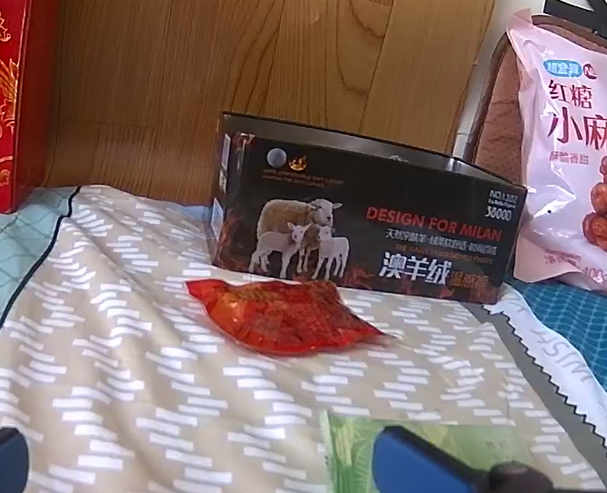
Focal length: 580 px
Input: how much further is the surface at 386,201 than the surface at 179,320 from the cam
No need to be exact.
Output: Around 8 centimetres deeper.
Input: How far is the surface at 34,31 from where the picture was taken? No need to be exact.
Output: The camera is 34 centimetres from the surface at 34,31.
Input: Report the depth value at the surface at 381,0. No need to be exact.
Output: It's 45 centimetres away.
Input: Which sits in front relative to the camera, the surface at 190,380 or the surface at 120,183?
Output: The surface at 190,380 is nearer the lens.
Input: Work out how far the surface at 401,396 is from the camera's viewpoint. No need to be exact.
Output: About 25 centimetres from the camera.
